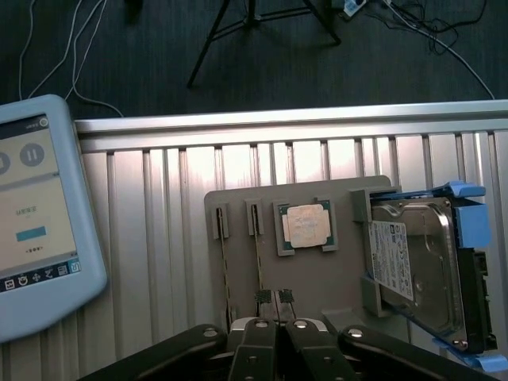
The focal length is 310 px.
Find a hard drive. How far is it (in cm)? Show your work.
Position in the image: (429, 275)
Edges: (417, 196), (435, 336)
Size in the image = √((435 − 417)² + (336 − 196)²) = 141 px
Actual size ≈ 10.0 cm
Distance from the camera = focal length × actual size ÷ size in the image = 310 × 10.0 ÷ 141 = 22.0 cm
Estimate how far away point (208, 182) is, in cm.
34.8
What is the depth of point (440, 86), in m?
1.221
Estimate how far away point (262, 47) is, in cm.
120.1
